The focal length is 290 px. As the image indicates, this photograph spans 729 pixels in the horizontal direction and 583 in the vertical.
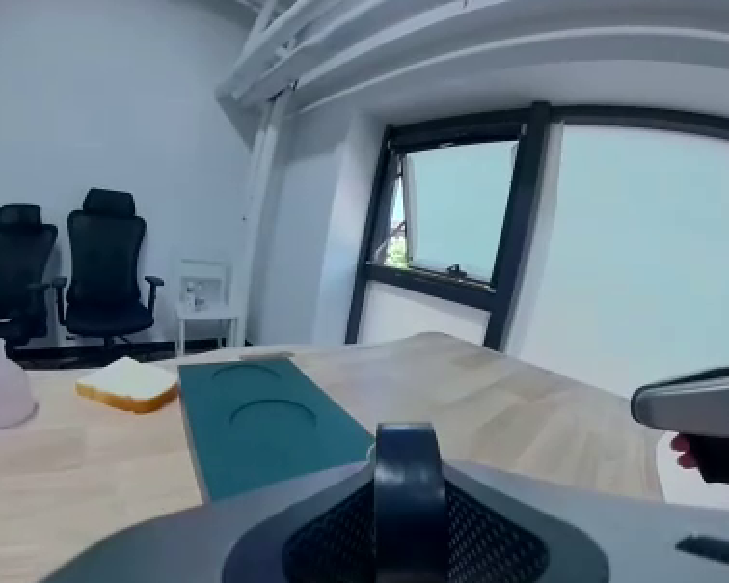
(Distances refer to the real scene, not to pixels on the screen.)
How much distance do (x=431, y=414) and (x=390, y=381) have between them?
5.27 inches

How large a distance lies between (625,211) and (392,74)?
4.318 feet

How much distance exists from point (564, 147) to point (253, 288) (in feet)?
7.424

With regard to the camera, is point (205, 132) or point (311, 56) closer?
point (311, 56)

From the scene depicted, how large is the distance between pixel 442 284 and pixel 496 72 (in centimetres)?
97.0

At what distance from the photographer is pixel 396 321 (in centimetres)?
168.8

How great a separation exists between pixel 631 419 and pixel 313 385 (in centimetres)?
68.3

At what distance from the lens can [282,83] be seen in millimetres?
1717

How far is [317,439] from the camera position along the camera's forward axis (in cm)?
24.0

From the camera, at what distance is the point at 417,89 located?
1.256m

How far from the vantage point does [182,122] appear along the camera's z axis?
186.3cm

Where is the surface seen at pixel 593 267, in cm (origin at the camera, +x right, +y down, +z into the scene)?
(90.3, -11.7, 95.2)

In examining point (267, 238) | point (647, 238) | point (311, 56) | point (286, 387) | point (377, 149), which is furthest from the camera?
point (267, 238)

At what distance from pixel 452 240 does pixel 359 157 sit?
730 mm

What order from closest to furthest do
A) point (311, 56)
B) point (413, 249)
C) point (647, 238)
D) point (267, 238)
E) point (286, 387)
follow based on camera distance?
point (286, 387) < point (647, 238) < point (311, 56) < point (413, 249) < point (267, 238)

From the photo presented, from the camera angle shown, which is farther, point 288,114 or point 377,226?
point 288,114

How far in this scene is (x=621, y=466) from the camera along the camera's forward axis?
0.958 feet

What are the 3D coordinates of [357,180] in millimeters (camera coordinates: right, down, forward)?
(-49, -652, 1685)

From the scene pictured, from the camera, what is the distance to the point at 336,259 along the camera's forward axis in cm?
171.0

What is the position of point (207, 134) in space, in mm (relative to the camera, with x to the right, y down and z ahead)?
(-1199, -1185, 2005)

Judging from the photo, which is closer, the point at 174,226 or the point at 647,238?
the point at 647,238

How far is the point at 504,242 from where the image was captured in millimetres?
1158

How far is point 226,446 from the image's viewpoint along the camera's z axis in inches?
8.24
